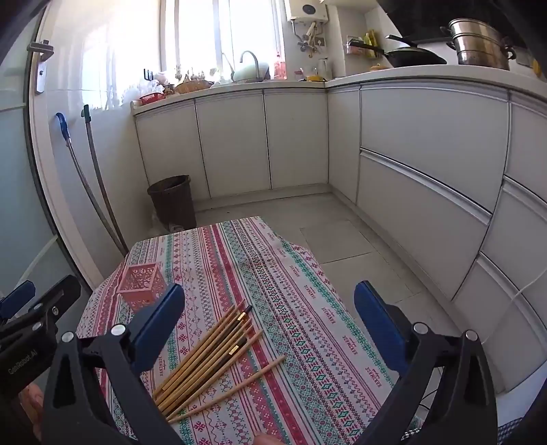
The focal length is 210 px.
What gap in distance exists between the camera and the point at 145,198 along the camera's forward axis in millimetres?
1144

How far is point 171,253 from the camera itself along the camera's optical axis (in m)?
0.541

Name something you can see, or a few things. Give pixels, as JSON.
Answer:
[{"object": "pink perforated square holder", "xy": [142, 284]}]

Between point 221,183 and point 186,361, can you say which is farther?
point 221,183

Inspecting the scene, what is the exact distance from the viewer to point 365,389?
8.36 inches

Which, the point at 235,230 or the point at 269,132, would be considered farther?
the point at 269,132

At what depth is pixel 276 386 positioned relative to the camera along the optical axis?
242 millimetres

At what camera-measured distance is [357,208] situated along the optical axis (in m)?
1.100

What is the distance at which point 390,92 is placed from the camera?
0.582 meters

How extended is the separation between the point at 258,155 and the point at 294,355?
3.785 ft

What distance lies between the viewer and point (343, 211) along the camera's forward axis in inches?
48.57

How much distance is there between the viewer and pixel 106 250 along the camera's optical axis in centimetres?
68.4

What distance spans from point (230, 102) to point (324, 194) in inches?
34.07

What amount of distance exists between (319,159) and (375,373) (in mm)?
1279

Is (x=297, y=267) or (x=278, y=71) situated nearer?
(x=297, y=267)

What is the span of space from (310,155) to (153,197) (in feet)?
3.222

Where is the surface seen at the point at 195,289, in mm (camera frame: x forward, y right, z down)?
(432, -165, 139)

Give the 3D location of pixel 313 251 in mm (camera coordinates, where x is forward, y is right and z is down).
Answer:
(927, 196, 113)
